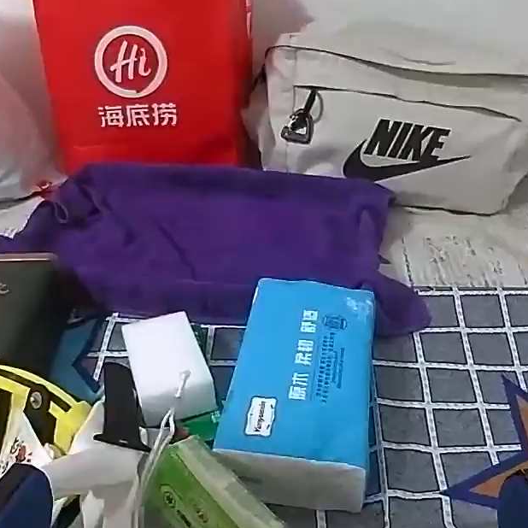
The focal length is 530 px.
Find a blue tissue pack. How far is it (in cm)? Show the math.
Position in the image: (296, 410)
Edges: (230, 384), (370, 402)
Size in pixels = sqrt((370 - 230)^2 + (402 - 384)^2) = 141 px
True size ≈ 8.6 cm
Depth = focal length * true size / size in pixels = 530 * 8.6 / 141 = 32.3 cm
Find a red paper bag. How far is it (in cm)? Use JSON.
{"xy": [143, 40], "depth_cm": 49.6}
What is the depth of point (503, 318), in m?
0.438
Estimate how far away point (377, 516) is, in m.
0.309
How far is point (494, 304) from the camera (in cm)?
44.6
